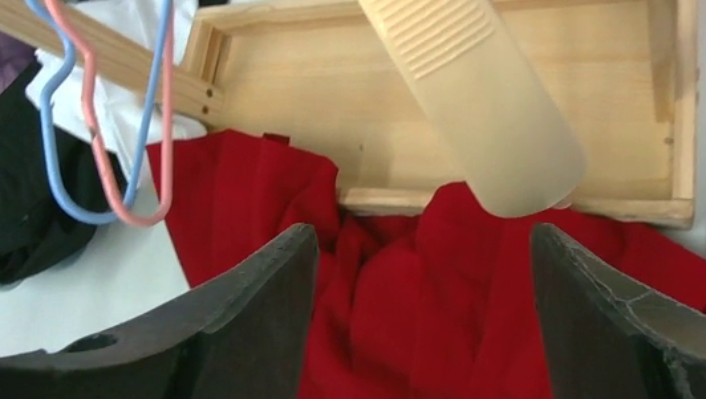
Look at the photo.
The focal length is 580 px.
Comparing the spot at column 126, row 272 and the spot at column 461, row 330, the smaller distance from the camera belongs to the spot at column 461, row 330.
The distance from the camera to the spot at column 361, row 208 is 57.3 centimeters.
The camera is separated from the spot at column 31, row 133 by 71.7 centimeters.
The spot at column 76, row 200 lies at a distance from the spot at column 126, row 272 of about 10.7 centimeters.
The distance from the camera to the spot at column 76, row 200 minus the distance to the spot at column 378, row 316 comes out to 17.8 centimeters.
